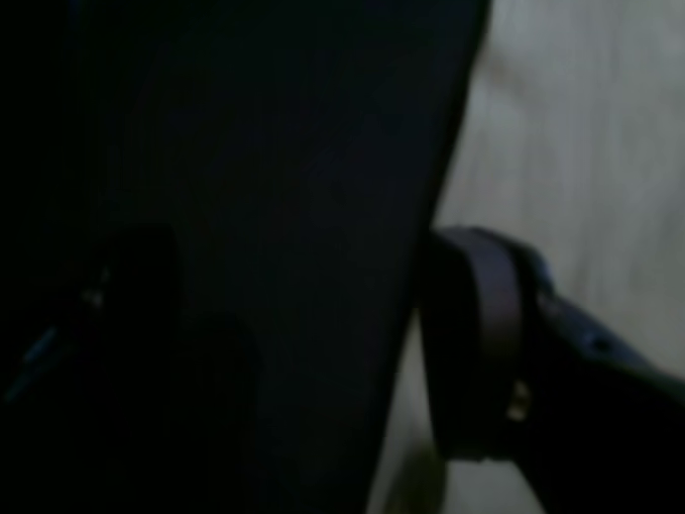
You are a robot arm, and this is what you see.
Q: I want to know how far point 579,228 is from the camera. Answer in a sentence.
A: Seen from the camera, point 579,228 lies at a depth of 0.223 metres.
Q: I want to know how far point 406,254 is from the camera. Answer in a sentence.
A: Seen from the camera, point 406,254 lies at a depth of 0.204 metres.
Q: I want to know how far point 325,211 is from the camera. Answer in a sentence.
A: Seen from the camera, point 325,211 lies at a depth of 0.200 metres.
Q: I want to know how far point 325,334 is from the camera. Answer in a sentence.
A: Seen from the camera, point 325,334 lies at a depth of 0.193 metres.
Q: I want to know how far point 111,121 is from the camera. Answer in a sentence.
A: Seen from the camera, point 111,121 lies at a depth of 0.191 metres.
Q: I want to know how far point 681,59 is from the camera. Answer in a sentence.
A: Seen from the camera, point 681,59 lies at a depth of 0.246 metres.
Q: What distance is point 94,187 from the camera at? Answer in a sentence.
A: Looking through the camera, point 94,187 is about 0.186 metres away.
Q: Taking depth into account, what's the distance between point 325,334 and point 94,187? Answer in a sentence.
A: distance from point 325,334 to point 94,187 is roughly 0.095 metres
